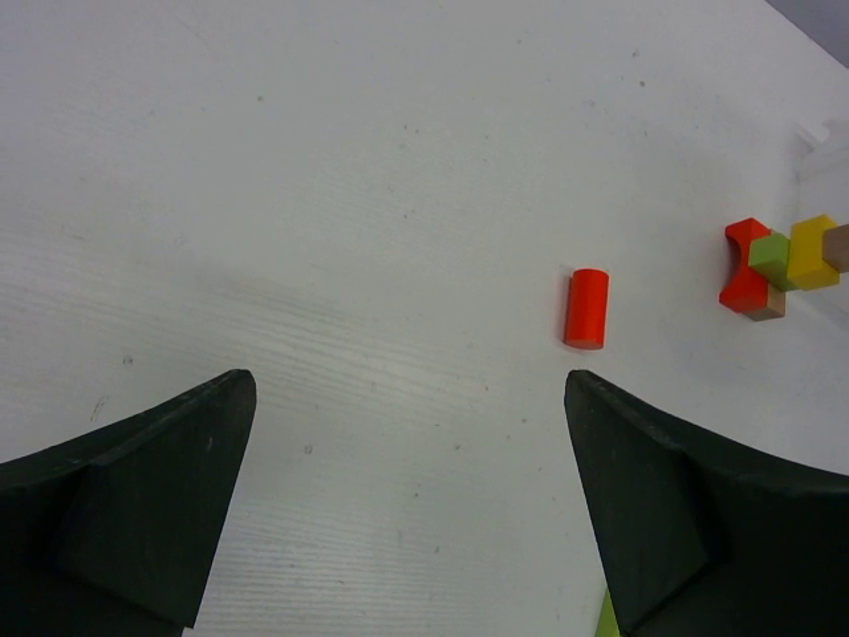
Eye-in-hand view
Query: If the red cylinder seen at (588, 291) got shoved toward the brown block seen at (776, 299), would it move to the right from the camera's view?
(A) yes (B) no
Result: A
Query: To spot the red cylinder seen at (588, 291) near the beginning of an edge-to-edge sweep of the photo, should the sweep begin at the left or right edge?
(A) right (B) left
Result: A
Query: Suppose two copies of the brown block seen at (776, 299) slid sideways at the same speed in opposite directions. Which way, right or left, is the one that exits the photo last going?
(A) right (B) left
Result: B
